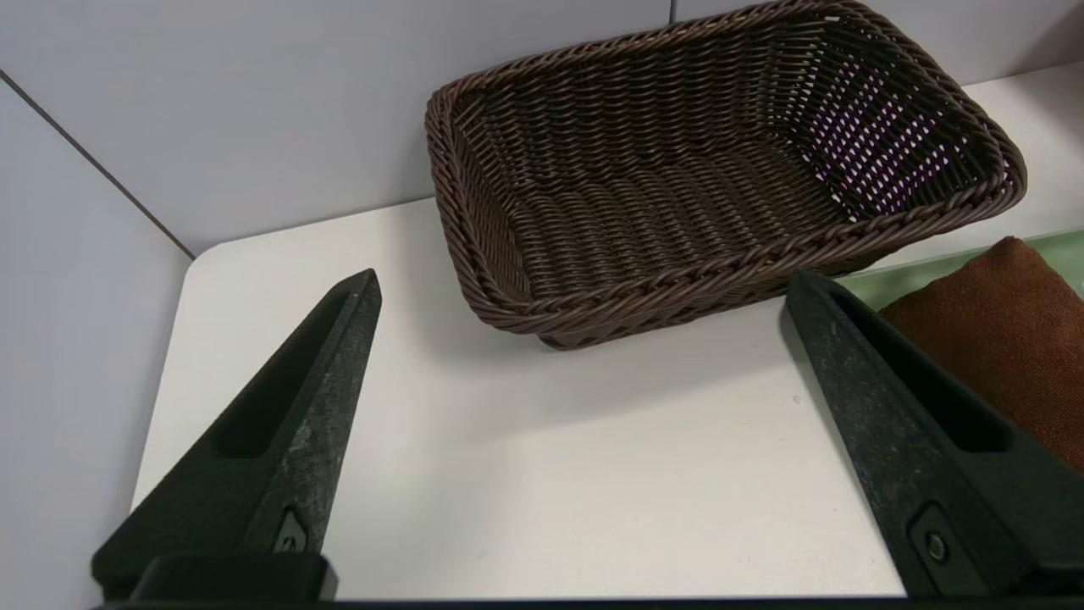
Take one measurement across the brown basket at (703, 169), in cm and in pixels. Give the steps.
True size ≈ 30.1 cm
Opposite edges: (443, 231), (969, 99)
Apparent size = sqrt((969 - 443)^2 + (231 - 99)^2) = 542 px
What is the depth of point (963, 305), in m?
0.28
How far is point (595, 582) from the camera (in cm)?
27.9
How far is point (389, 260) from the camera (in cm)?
41.6
